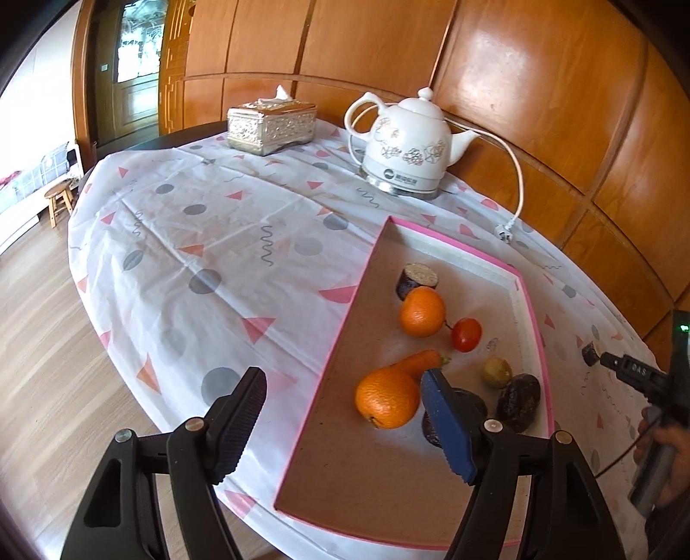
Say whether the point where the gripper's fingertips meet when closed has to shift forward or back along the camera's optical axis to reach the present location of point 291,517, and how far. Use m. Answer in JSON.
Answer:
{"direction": "back", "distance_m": 0.040}

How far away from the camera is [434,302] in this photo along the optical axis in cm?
19.5

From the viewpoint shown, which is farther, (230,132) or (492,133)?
(230,132)

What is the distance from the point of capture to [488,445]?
63 mm

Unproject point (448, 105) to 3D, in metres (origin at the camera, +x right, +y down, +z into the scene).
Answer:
(0.216, -0.398, 0.401)

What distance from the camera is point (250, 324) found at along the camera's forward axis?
0.20 metres

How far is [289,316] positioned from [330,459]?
0.375ft

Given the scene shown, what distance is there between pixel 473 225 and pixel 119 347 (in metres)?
0.47

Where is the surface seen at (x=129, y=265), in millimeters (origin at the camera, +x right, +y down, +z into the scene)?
(-222, -36, 208)

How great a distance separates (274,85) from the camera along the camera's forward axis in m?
0.57

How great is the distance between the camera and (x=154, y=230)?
0.25 m

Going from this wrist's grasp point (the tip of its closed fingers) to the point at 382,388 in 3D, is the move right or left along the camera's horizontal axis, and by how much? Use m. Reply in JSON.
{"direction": "right", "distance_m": 0.022}

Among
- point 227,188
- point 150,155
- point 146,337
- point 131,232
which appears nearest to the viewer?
point 146,337

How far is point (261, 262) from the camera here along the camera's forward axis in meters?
0.25

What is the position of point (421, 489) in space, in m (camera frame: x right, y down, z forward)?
(0.051, 0.122, 0.134)

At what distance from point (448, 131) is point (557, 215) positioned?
28.3 centimetres

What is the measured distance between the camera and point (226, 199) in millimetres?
318

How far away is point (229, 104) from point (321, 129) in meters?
0.47

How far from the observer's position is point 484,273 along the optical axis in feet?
0.98

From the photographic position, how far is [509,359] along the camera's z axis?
221mm

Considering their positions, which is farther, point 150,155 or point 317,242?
point 150,155

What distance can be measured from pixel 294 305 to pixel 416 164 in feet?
1.03

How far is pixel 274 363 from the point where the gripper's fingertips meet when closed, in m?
0.07

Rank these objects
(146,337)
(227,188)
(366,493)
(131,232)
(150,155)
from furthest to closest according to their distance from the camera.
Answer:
(150,155) > (227,188) > (131,232) > (146,337) > (366,493)

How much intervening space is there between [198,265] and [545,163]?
1.945 ft

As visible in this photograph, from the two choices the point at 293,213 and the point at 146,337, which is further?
the point at 293,213

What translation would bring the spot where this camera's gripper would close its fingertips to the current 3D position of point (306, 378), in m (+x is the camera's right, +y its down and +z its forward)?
(-0.025, 0.019, 0.047)
